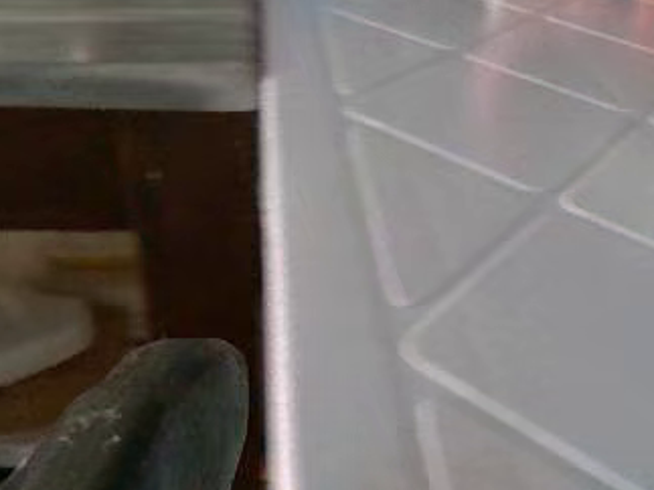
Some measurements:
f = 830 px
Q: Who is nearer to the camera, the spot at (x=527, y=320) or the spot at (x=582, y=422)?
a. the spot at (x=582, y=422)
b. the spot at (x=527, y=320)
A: a.
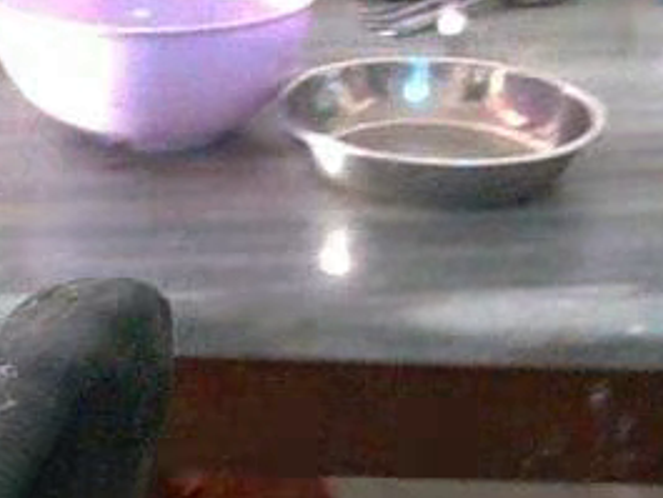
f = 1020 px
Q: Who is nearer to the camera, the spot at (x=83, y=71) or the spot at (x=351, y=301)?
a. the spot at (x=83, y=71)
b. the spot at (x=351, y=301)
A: b.
